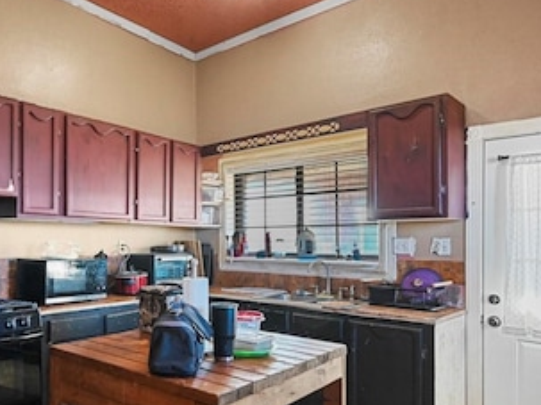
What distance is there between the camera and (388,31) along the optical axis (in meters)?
3.87

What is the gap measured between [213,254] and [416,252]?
6.38 ft

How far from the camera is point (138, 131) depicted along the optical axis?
3.89 m

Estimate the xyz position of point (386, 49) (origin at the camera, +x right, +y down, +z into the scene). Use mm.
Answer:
(816, -1137, 3867)

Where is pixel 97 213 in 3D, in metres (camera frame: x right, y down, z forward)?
(-1.35, 0.08, 3.42)

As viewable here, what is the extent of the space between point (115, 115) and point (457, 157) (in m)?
2.73

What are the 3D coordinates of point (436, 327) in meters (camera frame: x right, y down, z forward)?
(0.95, 0.76, 2.98)

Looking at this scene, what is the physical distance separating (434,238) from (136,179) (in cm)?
230

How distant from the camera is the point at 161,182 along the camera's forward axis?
13.4 feet

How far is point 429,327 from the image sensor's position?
116 inches

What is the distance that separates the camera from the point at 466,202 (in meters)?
3.44

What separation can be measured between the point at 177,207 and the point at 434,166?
2110mm

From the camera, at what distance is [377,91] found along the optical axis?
12.8ft

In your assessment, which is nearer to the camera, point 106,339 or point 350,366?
point 106,339

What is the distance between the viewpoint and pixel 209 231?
4.78 meters

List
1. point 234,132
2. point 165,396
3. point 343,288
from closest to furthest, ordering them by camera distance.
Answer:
point 165,396
point 343,288
point 234,132

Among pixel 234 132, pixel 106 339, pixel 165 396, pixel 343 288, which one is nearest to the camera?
pixel 165 396

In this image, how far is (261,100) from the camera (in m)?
4.48

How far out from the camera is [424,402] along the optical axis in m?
2.92

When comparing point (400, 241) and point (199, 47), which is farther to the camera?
point (199, 47)

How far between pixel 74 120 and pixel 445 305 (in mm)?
2922

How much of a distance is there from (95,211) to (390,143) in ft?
7.15
